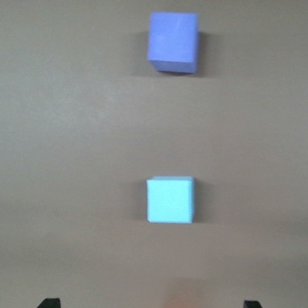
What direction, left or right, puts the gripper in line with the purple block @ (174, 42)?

right

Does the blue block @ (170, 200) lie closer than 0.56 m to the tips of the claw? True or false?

true

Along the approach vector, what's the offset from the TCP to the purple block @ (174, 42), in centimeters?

26.9 cm

